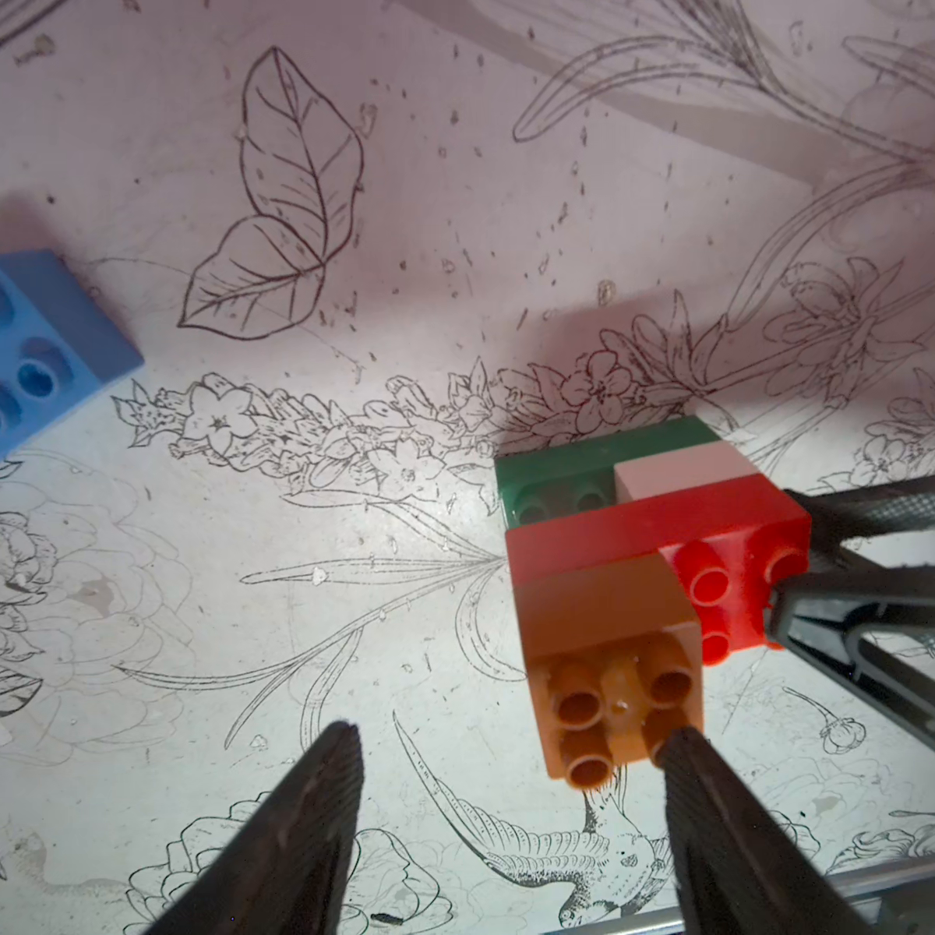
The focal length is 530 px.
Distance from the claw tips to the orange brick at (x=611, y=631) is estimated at 2.8 cm.
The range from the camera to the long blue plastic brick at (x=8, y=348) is 11.7 cm.
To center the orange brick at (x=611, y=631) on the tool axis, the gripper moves 1.6 cm right and 2.1 cm up.
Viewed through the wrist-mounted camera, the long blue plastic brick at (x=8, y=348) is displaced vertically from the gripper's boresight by 5.6 cm up.
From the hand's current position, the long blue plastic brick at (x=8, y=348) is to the left.
